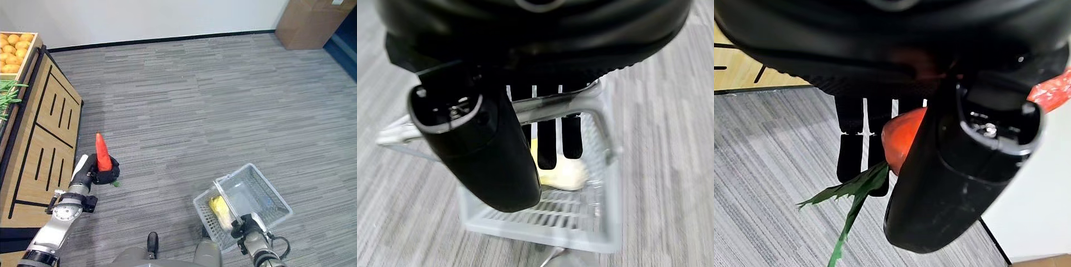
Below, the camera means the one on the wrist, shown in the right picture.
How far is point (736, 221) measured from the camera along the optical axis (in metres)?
0.604

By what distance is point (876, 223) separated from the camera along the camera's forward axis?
99.1 cm

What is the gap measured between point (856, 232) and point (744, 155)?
551mm

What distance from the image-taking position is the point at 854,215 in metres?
0.134

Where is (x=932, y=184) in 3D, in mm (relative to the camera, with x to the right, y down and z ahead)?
(13, 17, 64)

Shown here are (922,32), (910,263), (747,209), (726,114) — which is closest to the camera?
(922,32)

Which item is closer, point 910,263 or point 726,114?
point 726,114

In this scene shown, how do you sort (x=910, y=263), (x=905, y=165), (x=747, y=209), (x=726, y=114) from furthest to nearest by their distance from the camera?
(x=910, y=263) > (x=726, y=114) > (x=747, y=209) > (x=905, y=165)

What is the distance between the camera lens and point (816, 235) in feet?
2.464

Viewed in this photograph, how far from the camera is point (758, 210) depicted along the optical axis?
26.08 inches

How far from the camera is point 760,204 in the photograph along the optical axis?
0.676 metres

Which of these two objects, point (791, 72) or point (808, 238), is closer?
point (791, 72)

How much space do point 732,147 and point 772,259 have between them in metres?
0.407

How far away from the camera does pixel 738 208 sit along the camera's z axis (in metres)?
0.627

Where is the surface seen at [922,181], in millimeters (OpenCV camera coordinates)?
(10, 17, 67)

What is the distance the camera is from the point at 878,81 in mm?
67

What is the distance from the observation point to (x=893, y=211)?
0.081 metres

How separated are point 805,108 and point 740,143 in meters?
0.377

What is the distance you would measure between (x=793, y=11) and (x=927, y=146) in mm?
48

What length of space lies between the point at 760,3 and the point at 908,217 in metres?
0.077

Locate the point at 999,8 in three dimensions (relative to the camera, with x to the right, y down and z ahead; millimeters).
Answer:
(22, -26, 42)

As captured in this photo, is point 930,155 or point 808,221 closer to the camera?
point 930,155

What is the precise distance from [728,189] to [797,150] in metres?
0.292
